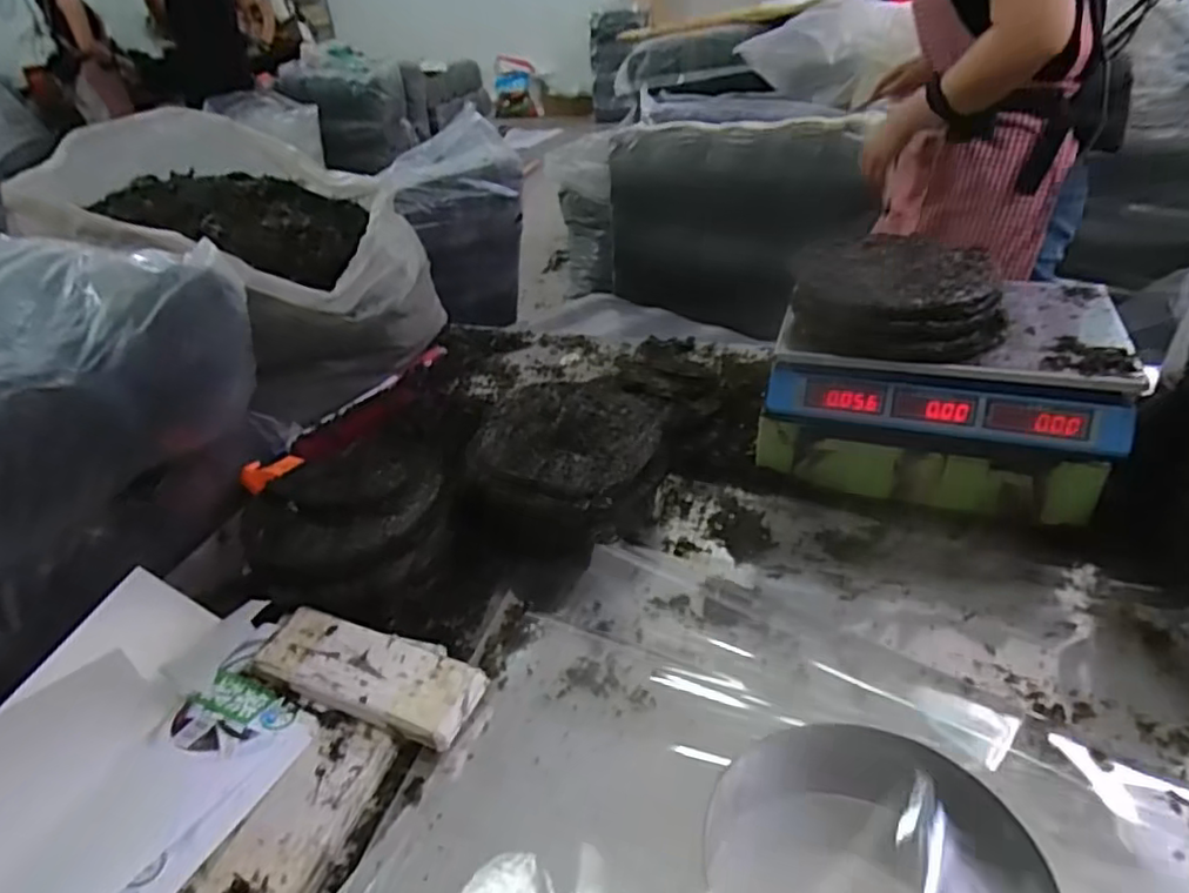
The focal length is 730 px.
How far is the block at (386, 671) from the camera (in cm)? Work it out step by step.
Edges: (273, 634), (472, 713)
Physical size ≈ 18.6 cm
Size in the image = √((472 - 273)² + (713 - 634)²) = 214 px
Distance = focal length × physical size / size in the image = 730 × 18.6 / 214 = 63.4 cm
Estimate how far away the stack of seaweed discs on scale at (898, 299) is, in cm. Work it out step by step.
Edges: (790, 302), (1005, 313)
Physical size ≈ 23.0 cm
Size in the image = √((1005 - 790)² + (313 - 302)²) = 215 px
Distance = focal length × physical size / size in the image = 730 × 23.0 / 215 = 78.1 cm
